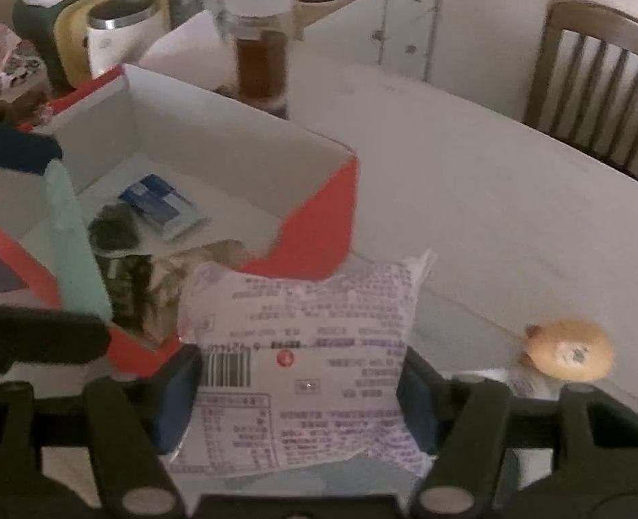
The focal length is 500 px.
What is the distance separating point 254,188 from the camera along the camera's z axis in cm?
46.1

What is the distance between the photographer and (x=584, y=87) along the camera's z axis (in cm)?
102.7

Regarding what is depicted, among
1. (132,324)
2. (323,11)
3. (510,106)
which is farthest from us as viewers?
(510,106)

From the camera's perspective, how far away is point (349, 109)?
593 mm

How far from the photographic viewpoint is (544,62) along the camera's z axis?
3.358 ft

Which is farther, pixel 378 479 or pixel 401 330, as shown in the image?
pixel 378 479

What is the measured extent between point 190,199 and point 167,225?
2.03 inches

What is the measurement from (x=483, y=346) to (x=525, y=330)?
0.043m

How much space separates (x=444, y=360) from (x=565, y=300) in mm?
138

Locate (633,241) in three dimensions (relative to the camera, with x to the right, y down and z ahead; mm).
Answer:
(339, -15, 469)

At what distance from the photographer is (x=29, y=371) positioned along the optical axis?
0.354 meters

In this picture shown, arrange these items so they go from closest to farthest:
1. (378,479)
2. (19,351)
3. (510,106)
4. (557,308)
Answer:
(19,351)
(378,479)
(557,308)
(510,106)

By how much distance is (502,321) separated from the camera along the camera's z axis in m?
0.404

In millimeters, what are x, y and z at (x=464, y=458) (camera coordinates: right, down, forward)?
(21, 29, 67)

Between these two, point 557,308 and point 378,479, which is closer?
point 378,479

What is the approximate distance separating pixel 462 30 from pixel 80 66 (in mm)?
957

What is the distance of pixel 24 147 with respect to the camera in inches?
7.32

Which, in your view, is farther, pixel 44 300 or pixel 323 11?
pixel 323 11

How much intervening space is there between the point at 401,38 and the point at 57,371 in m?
0.979

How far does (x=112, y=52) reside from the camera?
48.2 centimetres

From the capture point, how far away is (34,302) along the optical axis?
39.6 centimetres

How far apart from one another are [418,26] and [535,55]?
29.9cm

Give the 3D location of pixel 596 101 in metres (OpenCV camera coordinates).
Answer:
(0.665, -0.366, 1.031)
